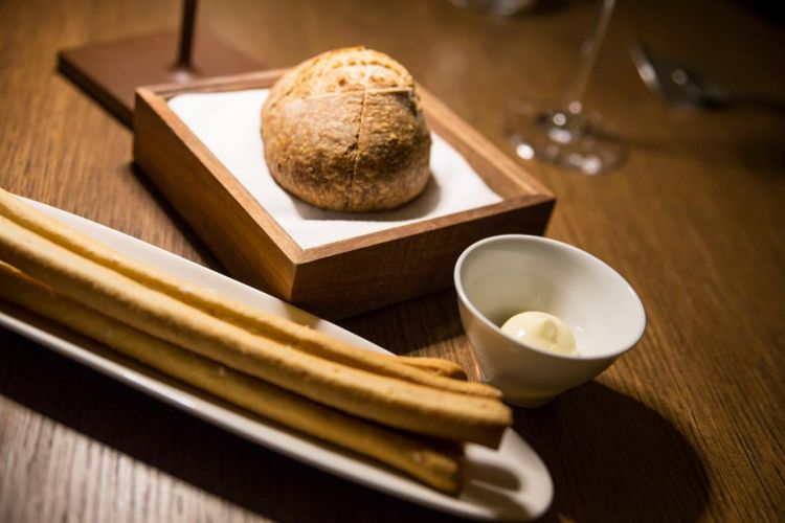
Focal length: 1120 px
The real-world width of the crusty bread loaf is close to 9.6 cm.
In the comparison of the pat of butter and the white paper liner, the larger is the white paper liner.
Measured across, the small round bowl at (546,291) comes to 9.4 cm.
